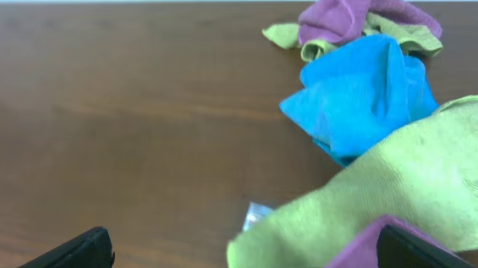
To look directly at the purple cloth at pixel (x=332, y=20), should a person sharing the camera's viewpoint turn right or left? Right.
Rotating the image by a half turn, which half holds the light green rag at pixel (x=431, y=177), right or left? Left.
